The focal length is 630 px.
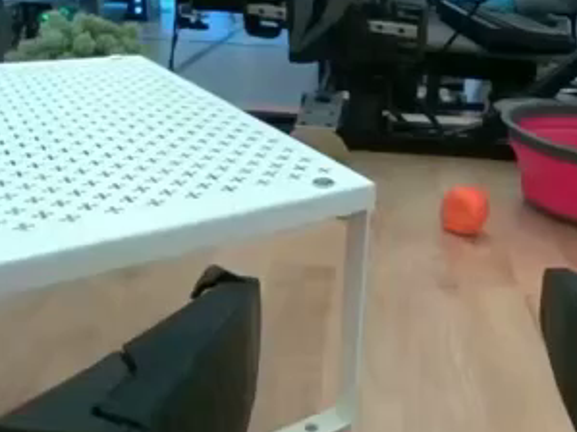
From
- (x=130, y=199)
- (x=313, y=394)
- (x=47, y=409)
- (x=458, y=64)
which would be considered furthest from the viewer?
(x=458, y=64)

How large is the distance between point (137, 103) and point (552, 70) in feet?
1.669

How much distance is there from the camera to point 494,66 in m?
1.066

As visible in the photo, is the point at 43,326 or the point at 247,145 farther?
the point at 43,326

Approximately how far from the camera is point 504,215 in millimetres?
581

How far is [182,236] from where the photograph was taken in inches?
9.33

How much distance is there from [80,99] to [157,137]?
9.5 cm

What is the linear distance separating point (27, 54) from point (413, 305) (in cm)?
46.9

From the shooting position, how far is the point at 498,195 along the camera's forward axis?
621 millimetres

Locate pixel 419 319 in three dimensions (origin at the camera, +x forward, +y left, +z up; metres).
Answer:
(0.424, -0.090, -0.070)

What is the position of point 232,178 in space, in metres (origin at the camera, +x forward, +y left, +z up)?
(0.279, 0.024, 0.017)

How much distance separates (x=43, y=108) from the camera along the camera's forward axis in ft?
1.226

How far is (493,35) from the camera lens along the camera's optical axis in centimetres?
104.3

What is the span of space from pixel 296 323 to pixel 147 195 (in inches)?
7.44

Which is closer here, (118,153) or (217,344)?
(217,344)

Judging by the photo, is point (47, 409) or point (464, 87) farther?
point (464, 87)

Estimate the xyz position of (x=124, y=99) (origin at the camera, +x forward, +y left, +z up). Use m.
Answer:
(0.398, 0.102, 0.074)

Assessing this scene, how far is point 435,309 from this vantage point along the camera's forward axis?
1.422ft

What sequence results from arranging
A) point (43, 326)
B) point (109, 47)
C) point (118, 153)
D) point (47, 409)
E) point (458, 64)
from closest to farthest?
point (47, 409) < point (118, 153) < point (43, 326) < point (109, 47) < point (458, 64)

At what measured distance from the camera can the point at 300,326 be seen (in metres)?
0.416

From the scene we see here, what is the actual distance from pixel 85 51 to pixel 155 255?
1.554ft

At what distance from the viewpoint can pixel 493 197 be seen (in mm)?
615

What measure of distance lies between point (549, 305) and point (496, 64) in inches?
41.44
